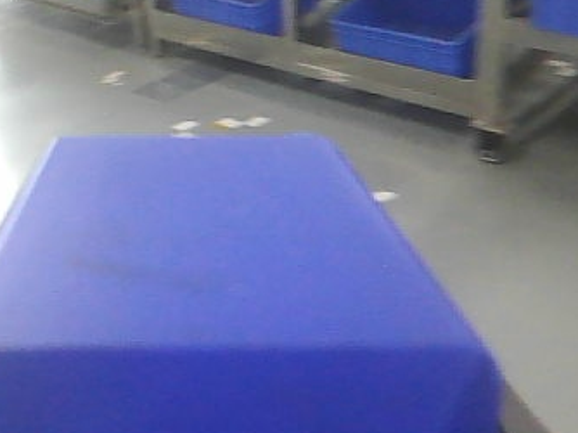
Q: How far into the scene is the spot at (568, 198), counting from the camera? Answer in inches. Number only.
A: 86.0
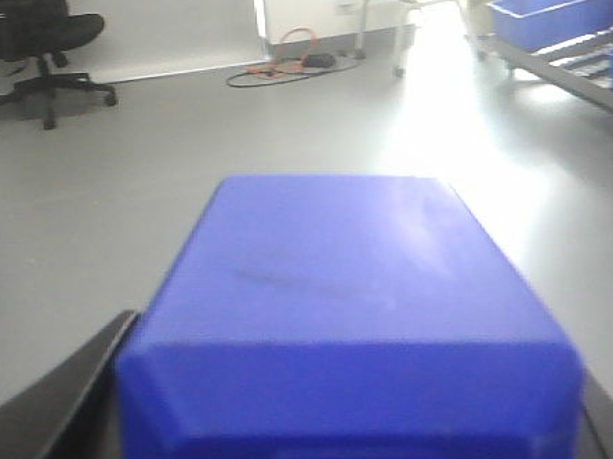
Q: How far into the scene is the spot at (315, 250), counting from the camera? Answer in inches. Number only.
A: 3.6
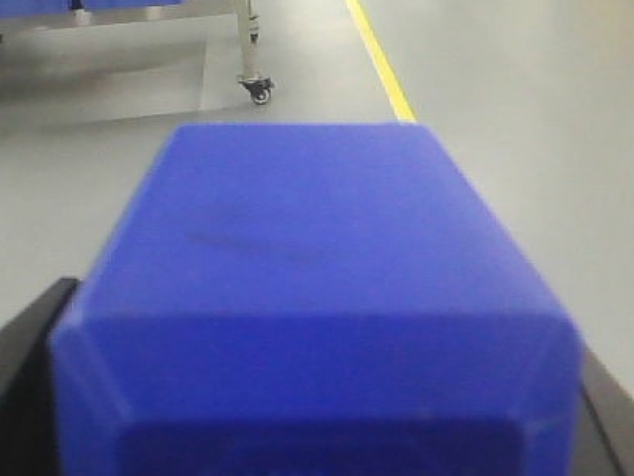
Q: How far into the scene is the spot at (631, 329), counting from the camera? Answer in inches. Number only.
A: 63.8
